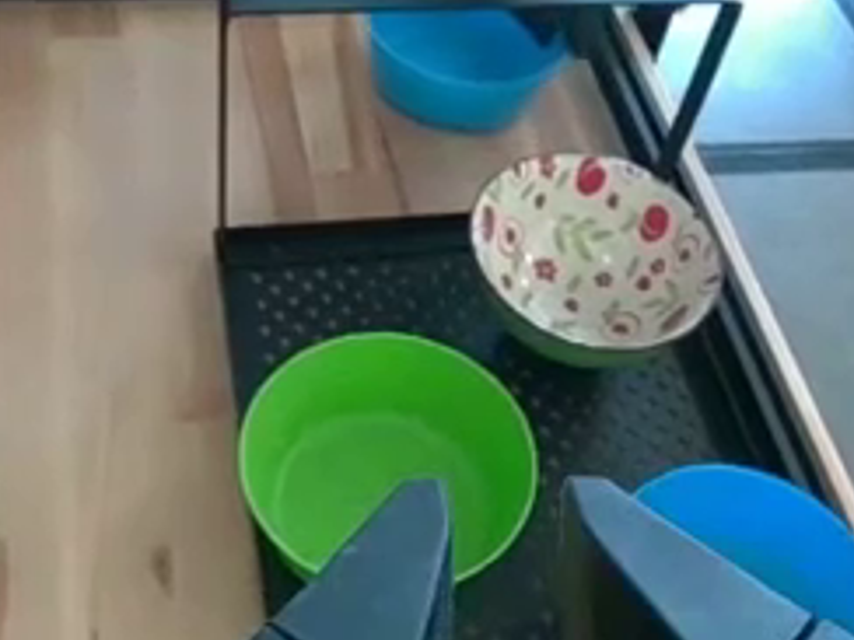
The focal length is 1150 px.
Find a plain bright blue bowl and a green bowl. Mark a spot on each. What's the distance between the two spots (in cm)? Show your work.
Plain bright blue bowl: at (743, 512), depth ~ 45.5 cm
Green bowl: at (376, 410), depth ~ 49.8 cm
Gap in the image plane ~ 15.3 cm
Depth gap = 49.8 - 45.5 = 4.3 cm
Distance = sqrt(gap in the image plane**2 + depth gap**2) = sqrt(15.3**2 + 4.3**2) = 15.9 cm
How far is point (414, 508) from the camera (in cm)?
9.8
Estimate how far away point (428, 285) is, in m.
0.569
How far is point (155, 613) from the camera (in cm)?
45.2
